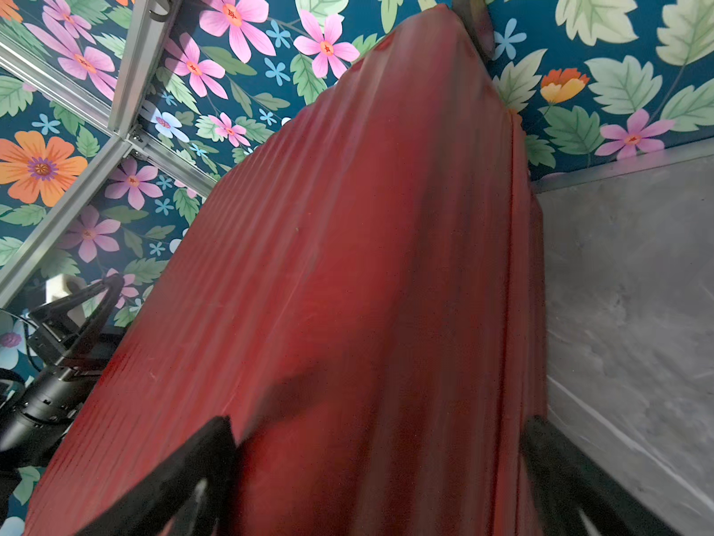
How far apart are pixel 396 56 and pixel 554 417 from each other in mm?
288

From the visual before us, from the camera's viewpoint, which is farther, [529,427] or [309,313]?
[309,313]

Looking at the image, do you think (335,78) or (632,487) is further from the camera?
(335,78)

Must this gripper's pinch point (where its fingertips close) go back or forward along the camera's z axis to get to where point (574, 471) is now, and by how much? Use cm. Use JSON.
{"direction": "back", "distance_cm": 2.7}

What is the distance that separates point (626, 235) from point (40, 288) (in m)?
0.847

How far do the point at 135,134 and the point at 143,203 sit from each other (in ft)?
0.418

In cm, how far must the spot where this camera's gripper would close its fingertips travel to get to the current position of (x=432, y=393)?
2.9

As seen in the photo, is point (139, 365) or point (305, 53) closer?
point (139, 365)

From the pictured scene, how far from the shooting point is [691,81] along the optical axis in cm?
23.3

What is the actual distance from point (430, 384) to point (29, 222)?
739 millimetres

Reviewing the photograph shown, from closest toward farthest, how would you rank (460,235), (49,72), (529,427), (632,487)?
(529,427)
(460,235)
(632,487)
(49,72)

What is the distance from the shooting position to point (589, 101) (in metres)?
0.278

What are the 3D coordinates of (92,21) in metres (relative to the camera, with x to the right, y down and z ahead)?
(-0.355, -0.310, 0.416)

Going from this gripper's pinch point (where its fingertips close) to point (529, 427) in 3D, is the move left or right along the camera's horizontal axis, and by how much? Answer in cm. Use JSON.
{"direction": "right", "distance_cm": 4.7}

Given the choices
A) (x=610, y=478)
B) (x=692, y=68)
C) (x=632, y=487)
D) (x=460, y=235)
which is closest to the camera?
(x=610, y=478)

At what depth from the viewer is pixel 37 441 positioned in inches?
12.79

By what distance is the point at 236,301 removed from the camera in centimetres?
18.4

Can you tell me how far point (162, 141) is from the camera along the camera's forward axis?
0.636m

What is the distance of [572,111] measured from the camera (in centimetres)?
29.2

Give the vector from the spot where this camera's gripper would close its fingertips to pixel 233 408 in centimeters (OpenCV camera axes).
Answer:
(-5.0, 0.1, 2.1)

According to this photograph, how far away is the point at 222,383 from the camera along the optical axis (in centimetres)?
15.1

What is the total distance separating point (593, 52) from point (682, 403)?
0.273 m

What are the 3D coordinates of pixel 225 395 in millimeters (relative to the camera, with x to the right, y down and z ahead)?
(-60, 55, 143)

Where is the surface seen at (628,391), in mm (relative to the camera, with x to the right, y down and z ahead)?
(209, 90, 221)

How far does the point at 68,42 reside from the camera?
468 mm

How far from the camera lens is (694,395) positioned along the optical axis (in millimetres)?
196

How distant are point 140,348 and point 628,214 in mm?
475
